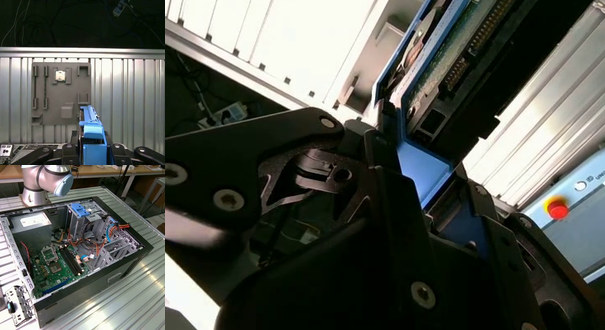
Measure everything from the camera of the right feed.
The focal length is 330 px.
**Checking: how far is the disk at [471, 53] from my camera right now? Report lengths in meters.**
0.12 meters.

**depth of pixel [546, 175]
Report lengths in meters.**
0.54 meters.

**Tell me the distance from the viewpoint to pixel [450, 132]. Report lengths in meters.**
0.13 meters.

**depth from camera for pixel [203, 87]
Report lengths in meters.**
1.35 meters.

